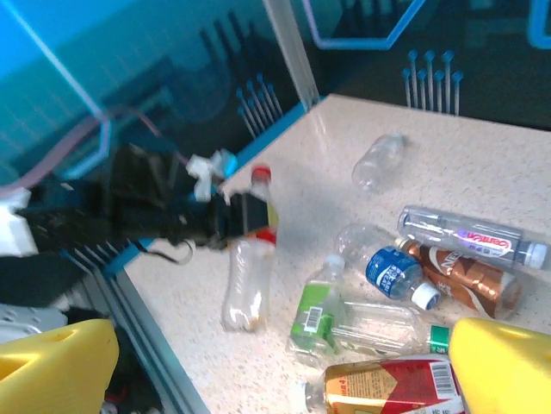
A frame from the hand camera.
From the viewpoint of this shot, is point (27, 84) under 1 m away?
Yep
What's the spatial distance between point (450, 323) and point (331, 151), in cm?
44.9 cm
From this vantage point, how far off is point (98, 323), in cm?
8.6 cm
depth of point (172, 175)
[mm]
365 mm
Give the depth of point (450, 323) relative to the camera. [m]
0.425 m
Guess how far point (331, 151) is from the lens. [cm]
76.5 cm
